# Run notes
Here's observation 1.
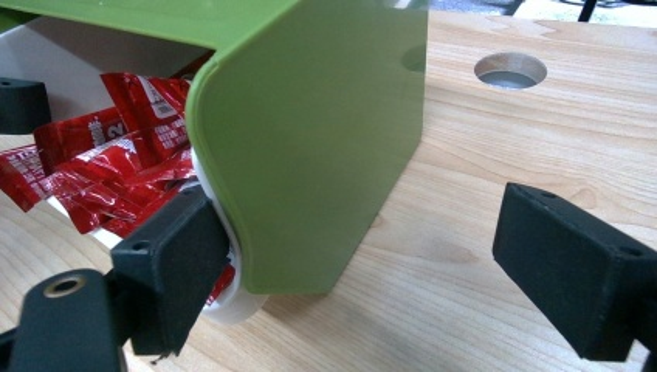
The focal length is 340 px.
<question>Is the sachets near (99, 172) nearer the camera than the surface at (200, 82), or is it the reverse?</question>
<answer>surface at (200, 82)</answer>
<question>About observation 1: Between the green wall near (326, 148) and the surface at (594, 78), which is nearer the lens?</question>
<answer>green wall near (326, 148)</answer>
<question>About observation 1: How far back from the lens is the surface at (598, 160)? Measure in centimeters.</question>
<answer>19.1</answer>
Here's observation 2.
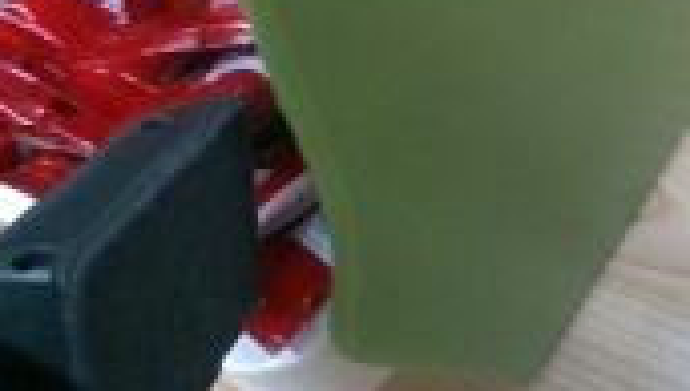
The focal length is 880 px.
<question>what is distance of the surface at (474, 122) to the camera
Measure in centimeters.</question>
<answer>11.9</answer>
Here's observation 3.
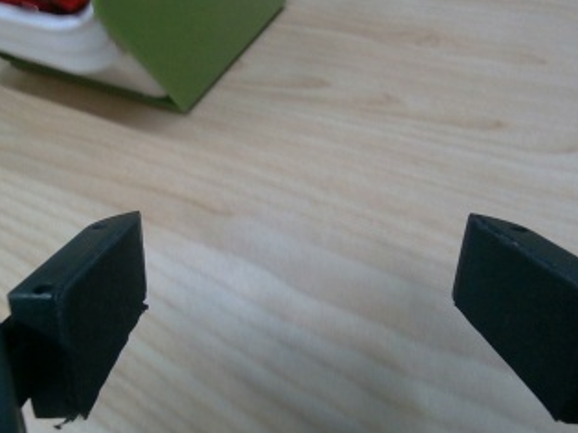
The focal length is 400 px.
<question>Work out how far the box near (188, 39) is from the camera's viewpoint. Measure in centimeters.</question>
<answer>17.8</answer>
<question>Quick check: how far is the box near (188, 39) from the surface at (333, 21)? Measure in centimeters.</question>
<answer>11.0</answer>
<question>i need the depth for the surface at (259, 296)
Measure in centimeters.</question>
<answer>13.8</answer>
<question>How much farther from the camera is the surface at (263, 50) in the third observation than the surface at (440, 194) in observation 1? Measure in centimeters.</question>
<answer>3.8</answer>
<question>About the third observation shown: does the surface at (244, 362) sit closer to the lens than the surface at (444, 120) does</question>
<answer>Yep.</answer>
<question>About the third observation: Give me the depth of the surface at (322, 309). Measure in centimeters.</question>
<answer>13.5</answer>
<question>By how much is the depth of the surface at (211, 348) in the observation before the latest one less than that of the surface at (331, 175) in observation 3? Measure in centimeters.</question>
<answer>8.4</answer>
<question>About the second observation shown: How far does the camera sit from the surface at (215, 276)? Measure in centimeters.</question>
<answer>8.7</answer>
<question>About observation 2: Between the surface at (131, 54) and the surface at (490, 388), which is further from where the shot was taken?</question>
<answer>surface at (490, 388)</answer>
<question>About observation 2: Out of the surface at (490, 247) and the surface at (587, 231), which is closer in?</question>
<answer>surface at (490, 247)</answer>
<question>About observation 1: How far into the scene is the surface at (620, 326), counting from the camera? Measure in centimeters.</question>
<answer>6.5</answer>
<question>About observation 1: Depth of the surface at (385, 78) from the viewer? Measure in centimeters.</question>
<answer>14.2</answer>
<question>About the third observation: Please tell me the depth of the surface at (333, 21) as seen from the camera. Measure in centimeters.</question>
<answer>24.9</answer>
